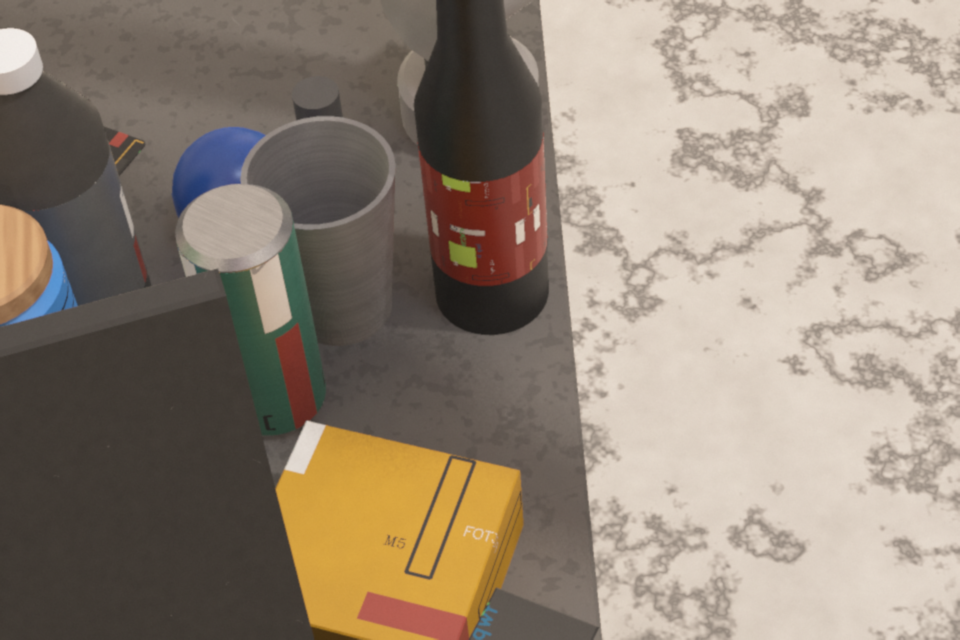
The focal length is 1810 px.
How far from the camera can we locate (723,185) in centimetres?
199.6

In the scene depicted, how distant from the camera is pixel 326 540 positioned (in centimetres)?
80.6

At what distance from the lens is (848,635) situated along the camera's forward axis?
5.383ft

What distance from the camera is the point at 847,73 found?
82.49 inches

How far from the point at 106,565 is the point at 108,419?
0.055 metres

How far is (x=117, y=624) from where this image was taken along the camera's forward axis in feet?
1.488

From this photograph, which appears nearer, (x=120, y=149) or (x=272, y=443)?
(x=272, y=443)

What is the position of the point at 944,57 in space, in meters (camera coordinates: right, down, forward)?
(0.539, -0.305, 2.103)

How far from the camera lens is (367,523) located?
0.810m

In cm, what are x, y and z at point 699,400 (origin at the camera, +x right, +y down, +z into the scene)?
(22.0, 8.1, 181.4)

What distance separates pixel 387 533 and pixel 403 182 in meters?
0.263

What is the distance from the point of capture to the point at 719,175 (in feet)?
6.580

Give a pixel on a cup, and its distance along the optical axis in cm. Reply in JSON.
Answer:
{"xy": [328, 190], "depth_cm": 92.5}

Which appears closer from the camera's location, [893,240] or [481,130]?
[481,130]

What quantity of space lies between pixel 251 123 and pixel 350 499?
305 millimetres

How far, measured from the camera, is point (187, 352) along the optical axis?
0.385 meters

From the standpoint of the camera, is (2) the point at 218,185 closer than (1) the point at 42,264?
No

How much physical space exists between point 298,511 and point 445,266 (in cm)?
15.8
